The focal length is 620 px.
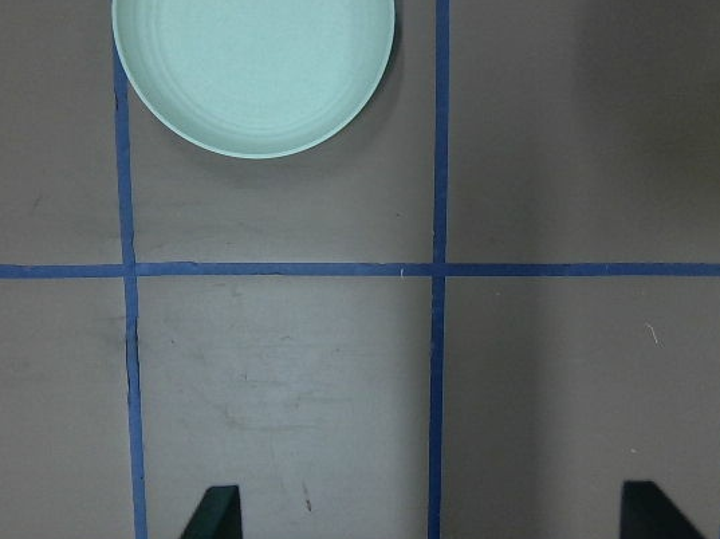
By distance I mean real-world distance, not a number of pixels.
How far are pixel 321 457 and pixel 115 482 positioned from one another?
0.169 metres

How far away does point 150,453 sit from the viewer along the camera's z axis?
1.667 ft

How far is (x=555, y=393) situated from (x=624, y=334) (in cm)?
7.1

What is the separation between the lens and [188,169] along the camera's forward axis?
0.480 metres

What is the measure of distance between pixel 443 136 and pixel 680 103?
180 millimetres

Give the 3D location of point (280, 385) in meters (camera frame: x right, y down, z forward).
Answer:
(-0.063, 0.093, 0.497)

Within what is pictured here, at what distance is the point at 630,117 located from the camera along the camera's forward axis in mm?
462

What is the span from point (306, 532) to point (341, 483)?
0.170 ft

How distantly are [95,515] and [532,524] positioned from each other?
359 millimetres

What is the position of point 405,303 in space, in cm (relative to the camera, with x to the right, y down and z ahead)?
(3.6, 2.7, 48.6)

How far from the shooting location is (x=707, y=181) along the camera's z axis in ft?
1.524

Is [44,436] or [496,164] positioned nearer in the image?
[496,164]

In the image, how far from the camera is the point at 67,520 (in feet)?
1.699

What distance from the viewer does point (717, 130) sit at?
18.10 inches

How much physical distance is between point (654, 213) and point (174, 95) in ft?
1.227

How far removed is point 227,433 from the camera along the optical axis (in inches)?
19.83

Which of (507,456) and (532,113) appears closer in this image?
(532,113)

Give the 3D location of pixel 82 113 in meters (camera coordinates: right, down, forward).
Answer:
(-0.211, -0.119, 0.478)

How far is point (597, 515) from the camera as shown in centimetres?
49.9

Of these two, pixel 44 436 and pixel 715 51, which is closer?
pixel 715 51

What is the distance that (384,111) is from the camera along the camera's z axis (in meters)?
0.469
